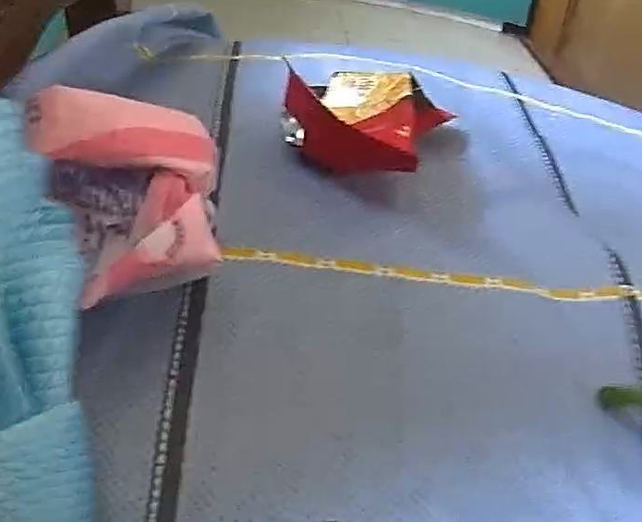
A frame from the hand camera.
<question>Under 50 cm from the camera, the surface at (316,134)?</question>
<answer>Yes</answer>
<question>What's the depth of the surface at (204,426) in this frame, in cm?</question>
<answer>14.7 cm</answer>
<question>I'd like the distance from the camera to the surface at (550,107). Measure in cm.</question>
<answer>32.0 cm</answer>
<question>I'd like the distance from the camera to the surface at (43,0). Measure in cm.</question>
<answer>18.1 cm</answer>
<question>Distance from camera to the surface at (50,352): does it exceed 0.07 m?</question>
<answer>Yes</answer>
